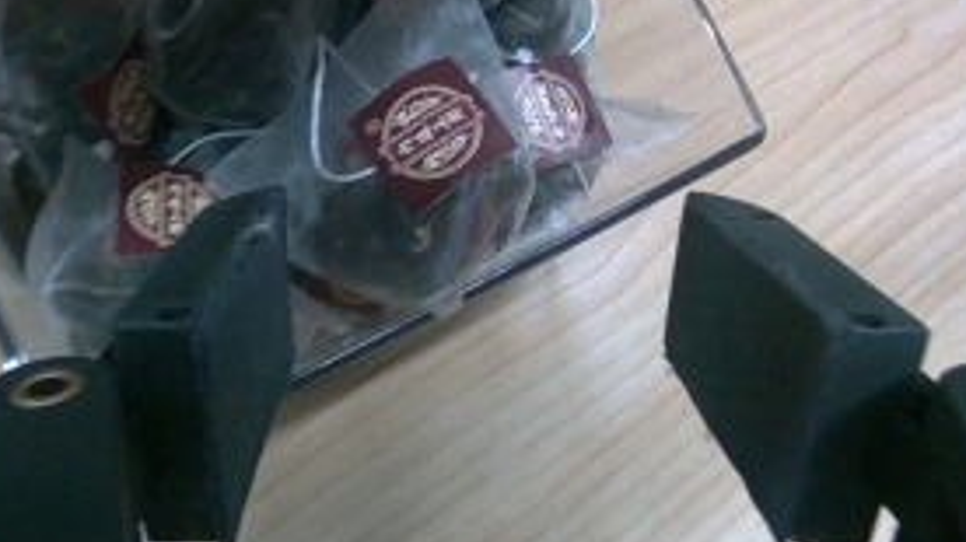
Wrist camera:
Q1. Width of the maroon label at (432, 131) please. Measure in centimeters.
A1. I'd put it at 1.9 cm.

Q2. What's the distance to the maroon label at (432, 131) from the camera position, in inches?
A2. Maybe 4.6 in.

